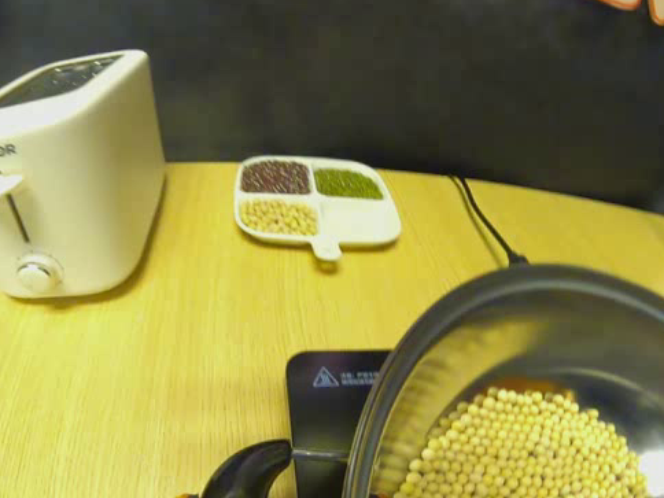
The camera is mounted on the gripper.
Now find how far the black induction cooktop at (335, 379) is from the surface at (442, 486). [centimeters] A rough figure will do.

about 8 centimeters

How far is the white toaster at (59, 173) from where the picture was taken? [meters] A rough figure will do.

about 0.20 meters

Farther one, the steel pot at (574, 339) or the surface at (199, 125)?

the surface at (199, 125)

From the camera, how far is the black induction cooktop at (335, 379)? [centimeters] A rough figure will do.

about 22 centimeters

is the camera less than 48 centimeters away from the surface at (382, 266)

yes

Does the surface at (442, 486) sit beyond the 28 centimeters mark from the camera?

no

